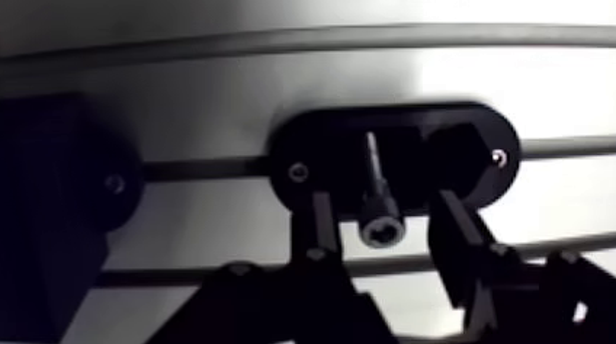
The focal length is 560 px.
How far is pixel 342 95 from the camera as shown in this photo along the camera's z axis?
220mm

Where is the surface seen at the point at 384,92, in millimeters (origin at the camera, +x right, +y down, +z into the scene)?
(31, -32, 220)

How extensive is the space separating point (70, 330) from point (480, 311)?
20.5cm

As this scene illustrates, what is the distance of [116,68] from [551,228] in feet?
0.674

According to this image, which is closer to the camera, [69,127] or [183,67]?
[69,127]

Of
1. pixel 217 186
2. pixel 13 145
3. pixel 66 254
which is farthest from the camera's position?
pixel 217 186

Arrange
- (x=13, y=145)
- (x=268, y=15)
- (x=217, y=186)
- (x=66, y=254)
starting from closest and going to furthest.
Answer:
(x=13, y=145)
(x=66, y=254)
(x=268, y=15)
(x=217, y=186)

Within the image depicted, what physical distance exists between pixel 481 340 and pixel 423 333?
151 millimetres

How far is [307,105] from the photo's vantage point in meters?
0.221

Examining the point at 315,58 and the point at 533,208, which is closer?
the point at 315,58

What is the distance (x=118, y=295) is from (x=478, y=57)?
191 mm

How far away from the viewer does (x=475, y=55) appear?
0.712ft

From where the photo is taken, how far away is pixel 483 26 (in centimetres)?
22.1

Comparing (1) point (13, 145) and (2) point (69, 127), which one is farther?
(2) point (69, 127)

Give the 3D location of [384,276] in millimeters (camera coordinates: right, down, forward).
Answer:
(34, 47, 247)

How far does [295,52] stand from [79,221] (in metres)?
0.106

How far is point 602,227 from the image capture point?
246mm

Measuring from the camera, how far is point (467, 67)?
0.219 metres

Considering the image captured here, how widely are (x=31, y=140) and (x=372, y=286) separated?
0.520 feet

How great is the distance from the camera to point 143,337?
0.252 m

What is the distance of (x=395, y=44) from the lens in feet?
0.721

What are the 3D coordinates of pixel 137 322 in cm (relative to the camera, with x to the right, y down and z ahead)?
(-8.0, 7.2, 24.9)

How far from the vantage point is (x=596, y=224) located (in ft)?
0.805
